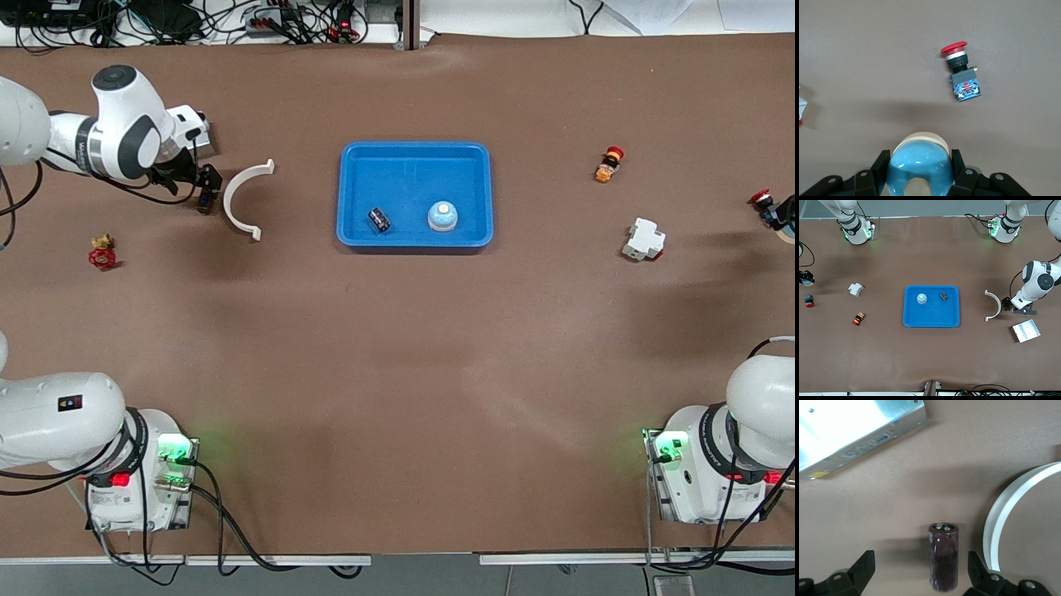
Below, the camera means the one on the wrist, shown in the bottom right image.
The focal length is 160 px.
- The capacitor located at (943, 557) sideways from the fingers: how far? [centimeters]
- It comes to 2.2 centimeters to the right.
